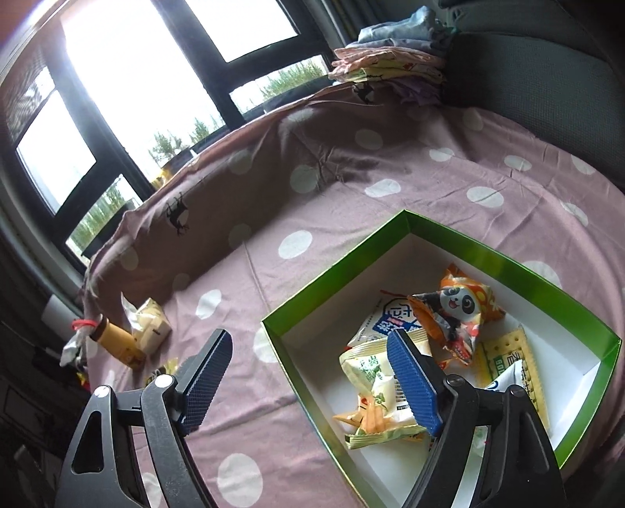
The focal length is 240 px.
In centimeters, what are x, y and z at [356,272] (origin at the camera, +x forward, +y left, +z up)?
(25.8, -5.0, -0.5)

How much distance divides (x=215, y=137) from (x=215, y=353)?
1.288 metres

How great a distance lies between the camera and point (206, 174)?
0.526m

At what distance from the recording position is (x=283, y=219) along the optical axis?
1.662 feet

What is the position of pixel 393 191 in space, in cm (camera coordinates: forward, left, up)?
(40.4, -14.9, 13.8)

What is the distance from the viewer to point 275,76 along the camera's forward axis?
3.241 feet

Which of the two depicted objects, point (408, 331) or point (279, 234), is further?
point (279, 234)

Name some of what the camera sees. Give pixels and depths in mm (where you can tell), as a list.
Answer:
- orange panda packet (457, 309): 165 mm
- cracker pack (508, 356): 142 mm
- green box (336, 270): 246 mm
- dark sofa (539, 59)
- pale green packet (375, 375): 162 mm

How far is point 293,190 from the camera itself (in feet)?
1.722

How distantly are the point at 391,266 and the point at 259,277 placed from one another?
0.746ft

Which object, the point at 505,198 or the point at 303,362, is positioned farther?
the point at 505,198

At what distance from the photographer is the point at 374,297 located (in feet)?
0.894

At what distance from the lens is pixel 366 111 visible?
19.93 inches

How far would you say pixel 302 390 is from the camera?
175 millimetres

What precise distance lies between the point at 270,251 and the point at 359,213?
0.177 meters

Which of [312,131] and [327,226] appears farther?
[312,131]

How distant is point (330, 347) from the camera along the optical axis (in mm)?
256

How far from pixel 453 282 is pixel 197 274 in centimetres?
53.4
